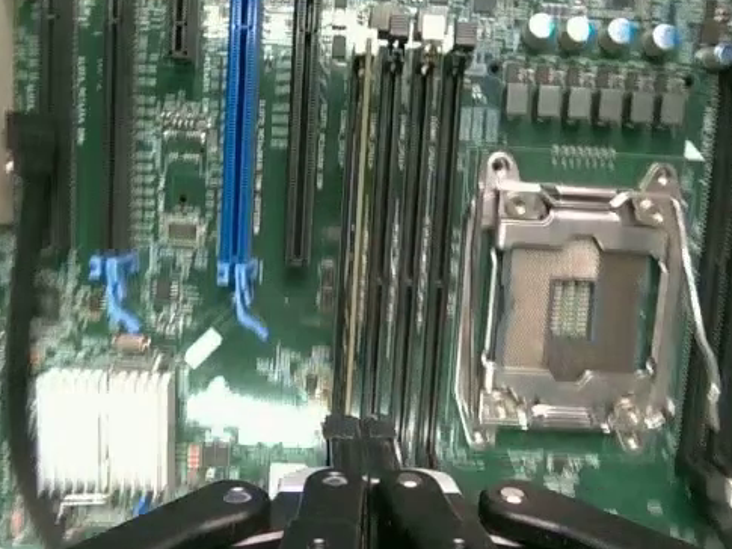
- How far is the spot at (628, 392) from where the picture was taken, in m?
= 0.21
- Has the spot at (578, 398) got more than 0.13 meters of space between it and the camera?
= yes
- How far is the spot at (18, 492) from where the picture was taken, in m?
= 0.21
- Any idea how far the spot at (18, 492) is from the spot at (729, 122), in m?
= 0.28
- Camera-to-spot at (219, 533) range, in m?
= 0.09
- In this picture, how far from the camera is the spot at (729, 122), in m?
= 0.21
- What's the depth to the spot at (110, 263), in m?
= 0.18
